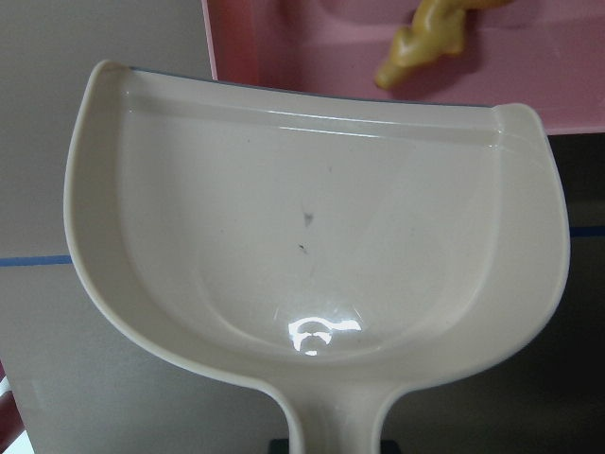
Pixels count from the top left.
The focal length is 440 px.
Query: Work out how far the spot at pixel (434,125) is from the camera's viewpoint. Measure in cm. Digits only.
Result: 24.8
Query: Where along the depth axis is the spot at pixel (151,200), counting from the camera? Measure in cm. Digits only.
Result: 22.6
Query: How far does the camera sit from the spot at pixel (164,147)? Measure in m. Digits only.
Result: 0.237
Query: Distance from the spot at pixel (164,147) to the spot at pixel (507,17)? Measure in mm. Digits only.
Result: 299
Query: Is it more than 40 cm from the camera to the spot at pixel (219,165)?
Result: No
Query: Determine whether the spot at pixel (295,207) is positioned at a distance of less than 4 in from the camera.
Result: No
